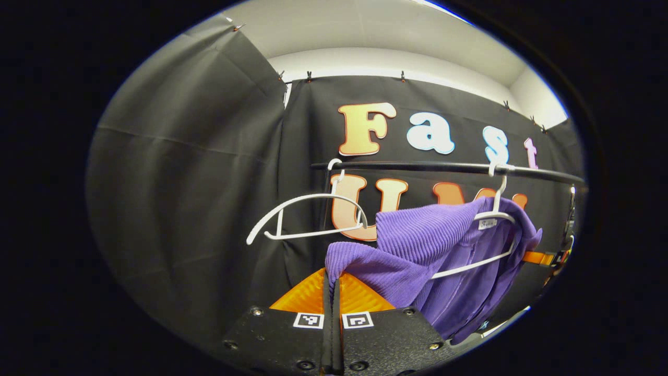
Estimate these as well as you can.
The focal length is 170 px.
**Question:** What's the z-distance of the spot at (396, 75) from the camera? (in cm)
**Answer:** 68.6

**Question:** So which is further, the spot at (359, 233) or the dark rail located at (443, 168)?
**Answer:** spot at (359, 233)

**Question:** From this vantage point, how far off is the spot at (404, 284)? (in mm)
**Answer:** 131

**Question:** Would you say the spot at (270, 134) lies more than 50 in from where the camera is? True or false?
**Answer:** false

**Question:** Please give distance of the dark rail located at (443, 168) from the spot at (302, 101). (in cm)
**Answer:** 83.3

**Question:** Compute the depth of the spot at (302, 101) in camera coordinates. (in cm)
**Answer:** 78.5

